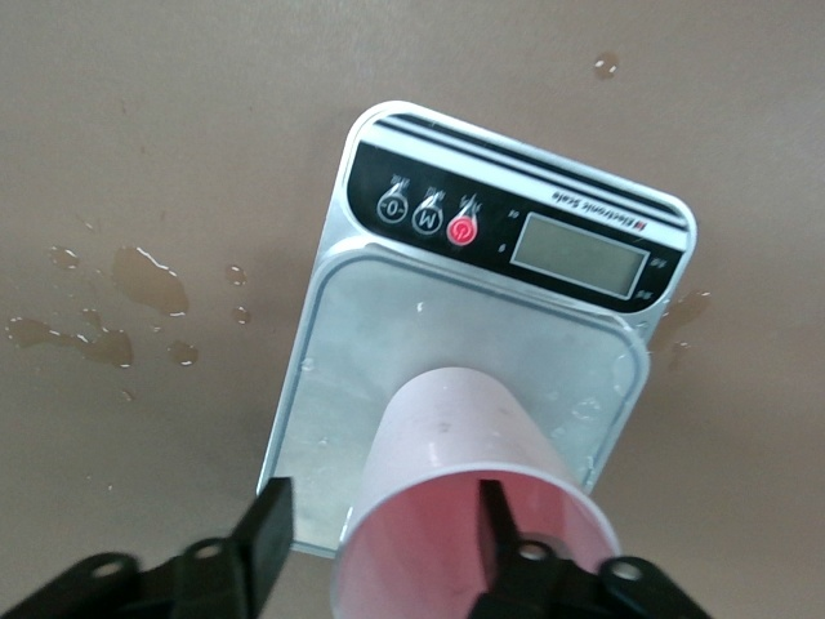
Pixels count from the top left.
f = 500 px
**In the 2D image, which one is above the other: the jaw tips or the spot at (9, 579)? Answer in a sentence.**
The jaw tips appear above the spot at (9, 579) in the 2D image.

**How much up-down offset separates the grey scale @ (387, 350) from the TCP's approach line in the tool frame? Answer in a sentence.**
Go 0.044 m up.

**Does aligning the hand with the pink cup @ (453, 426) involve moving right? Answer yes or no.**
Yes.

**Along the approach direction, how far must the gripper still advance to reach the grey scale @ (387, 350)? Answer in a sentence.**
That'd be 0.043 m.

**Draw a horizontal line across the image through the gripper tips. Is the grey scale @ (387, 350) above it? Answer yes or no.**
Yes.

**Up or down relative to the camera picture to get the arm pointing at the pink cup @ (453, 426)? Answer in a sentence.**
Move up in the image.

